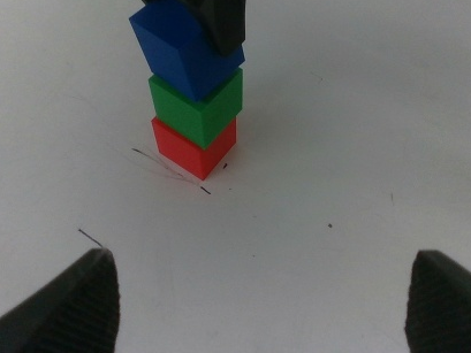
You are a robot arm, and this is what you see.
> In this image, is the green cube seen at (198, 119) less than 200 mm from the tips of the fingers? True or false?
false
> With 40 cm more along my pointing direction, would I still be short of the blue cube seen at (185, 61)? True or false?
false
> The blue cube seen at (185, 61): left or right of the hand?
left
